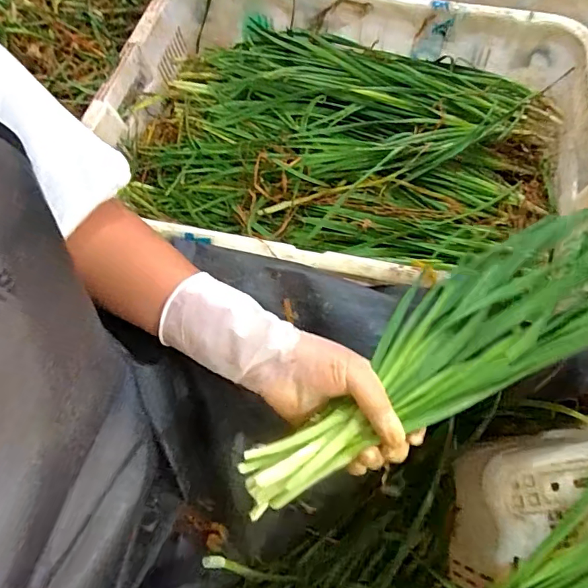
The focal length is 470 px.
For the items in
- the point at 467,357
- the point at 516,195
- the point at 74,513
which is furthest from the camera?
the point at 516,195

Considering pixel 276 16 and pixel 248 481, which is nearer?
pixel 248 481

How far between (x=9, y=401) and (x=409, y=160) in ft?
1.749

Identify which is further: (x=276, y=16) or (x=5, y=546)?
(x=276, y=16)

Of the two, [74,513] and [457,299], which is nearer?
[74,513]

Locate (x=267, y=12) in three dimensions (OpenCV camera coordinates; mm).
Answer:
(-41, -445, 692)

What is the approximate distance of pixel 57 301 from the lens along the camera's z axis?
0.872 feet

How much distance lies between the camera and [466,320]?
0.389 m

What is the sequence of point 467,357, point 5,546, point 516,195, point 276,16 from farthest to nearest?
point 276,16 → point 516,195 → point 467,357 → point 5,546

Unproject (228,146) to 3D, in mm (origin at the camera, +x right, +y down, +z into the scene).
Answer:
(-89, -207, 637)

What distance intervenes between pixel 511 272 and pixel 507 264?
0.040 ft

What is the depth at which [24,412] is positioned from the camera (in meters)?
0.254

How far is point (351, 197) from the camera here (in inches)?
24.52

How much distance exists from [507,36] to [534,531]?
624 millimetres

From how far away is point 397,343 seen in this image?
1.276 ft

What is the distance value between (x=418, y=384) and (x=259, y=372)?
0.400 feet

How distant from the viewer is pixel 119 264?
1.276 feet

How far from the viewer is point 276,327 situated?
1.235 feet

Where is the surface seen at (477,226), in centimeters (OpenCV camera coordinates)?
(25.0, -9.2, 60.4)

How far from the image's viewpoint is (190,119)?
646 mm

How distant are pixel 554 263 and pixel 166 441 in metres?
0.375

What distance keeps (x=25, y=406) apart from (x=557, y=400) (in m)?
0.649

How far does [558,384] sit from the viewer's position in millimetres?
643
